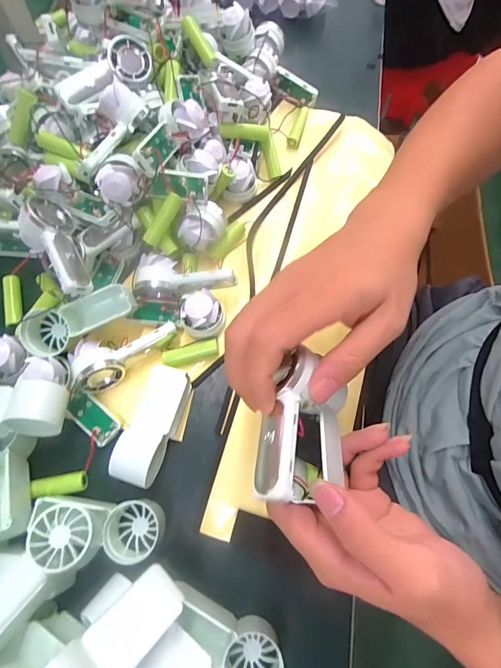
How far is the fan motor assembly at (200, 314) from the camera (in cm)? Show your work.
Endpoints: (203, 289), (202, 339)
Physical span ~ 4.5 cm
Apparent span = sqrt((203 - 202)**2 + (339 - 289)**2) = 50 px
Focal length ~ 370 px
Distance = focal length * physical span / apparent span = 370 * 4.5 / 50 = 33.3 cm
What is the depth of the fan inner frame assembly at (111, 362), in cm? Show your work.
Endpoints: (70, 369), (175, 332)
Physical span ~ 9.6 cm
Apparent span = sqrt((175 - 70)**2 + (369 - 332)**2) = 111 px
Distance = focal length * physical span / apparent span = 370 * 9.6 / 111 = 32.0 cm
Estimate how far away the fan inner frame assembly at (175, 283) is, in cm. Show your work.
Endpoints: (134, 275), (236, 281)
Physical span ~ 9.4 cm
Apparent span = sqrt((236 - 134)**2 + (281 - 275)**2) = 102 px
Distance = focal length * physical span / apparent span = 370 * 9.4 / 102 = 34.1 cm
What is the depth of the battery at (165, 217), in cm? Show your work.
Endpoints: (177, 195), (148, 246)
Physical span ~ 5.2 cm
Apparent span = sqrt((177 - 148)**2 + (246 - 195)**2) = 59 px
Distance = focal length * physical span / apparent span = 370 * 5.2 / 59 = 32.6 cm
